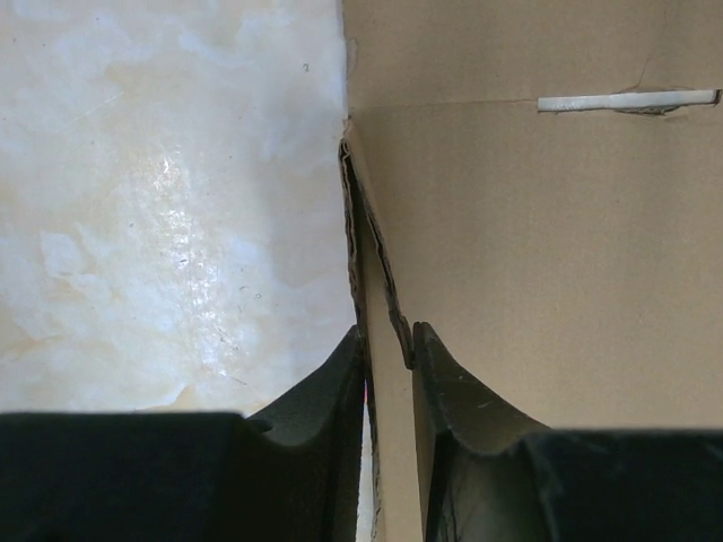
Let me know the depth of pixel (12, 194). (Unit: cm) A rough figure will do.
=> 17 centimeters
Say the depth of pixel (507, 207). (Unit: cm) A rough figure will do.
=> 17 centimeters
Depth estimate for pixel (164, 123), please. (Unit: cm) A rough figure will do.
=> 16 centimeters
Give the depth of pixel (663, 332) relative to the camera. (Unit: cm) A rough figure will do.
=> 18 centimeters
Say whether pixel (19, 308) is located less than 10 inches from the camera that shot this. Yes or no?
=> Yes
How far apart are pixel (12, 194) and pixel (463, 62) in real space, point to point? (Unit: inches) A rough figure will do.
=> 6 inches
